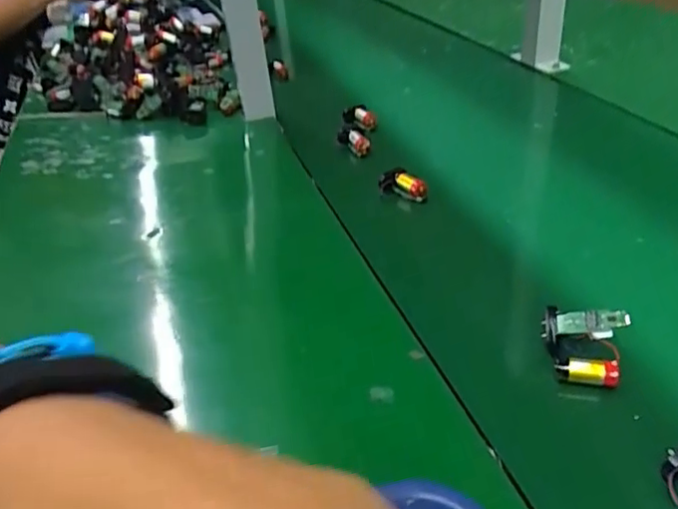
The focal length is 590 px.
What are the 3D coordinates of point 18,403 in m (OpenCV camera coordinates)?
(-0.084, 0.039, 0.154)

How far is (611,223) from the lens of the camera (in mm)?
788

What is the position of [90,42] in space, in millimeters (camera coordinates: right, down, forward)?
(-406, -346, 963)

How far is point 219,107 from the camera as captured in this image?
0.82 metres

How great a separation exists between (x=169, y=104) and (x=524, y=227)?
0.52 metres

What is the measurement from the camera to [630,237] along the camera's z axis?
785 mm

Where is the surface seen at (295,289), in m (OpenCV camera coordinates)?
(-0.053, 0.044, 0.726)

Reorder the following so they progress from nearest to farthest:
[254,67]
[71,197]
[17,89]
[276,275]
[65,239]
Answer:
[65,239], [71,197], [276,275], [254,67], [17,89]

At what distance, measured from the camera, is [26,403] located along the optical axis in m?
0.15

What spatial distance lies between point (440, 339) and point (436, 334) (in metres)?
0.01

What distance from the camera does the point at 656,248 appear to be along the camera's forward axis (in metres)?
0.78

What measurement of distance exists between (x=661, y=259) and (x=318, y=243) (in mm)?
455

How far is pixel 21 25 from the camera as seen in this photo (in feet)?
4.31

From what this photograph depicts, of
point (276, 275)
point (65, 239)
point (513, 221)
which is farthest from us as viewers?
point (513, 221)

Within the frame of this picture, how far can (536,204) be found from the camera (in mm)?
809

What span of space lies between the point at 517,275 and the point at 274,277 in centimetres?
34.7

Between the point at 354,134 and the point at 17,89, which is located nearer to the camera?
the point at 354,134

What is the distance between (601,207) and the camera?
78.7 centimetres

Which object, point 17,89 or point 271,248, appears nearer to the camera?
point 271,248

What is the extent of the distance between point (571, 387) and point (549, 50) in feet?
2.11

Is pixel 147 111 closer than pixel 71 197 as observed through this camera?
No

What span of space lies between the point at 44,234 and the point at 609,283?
70.4cm

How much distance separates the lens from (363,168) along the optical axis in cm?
69.6
